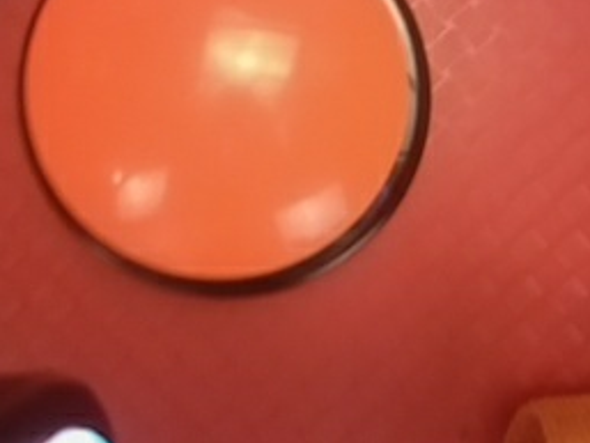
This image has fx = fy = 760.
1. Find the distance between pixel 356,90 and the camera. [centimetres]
I'd estimate 14.6 centimetres.
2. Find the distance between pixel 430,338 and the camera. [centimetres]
I'd estimate 18.5 centimetres.
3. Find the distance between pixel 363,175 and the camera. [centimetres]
I'd estimate 14.8 centimetres.
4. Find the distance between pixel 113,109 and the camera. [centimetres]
I'd estimate 14.5 centimetres.
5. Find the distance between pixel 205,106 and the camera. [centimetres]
I'd estimate 14.5 centimetres.
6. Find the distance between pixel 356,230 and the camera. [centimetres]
I'd estimate 15.8 centimetres.
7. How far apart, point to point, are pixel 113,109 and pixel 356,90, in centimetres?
~4.6 centimetres
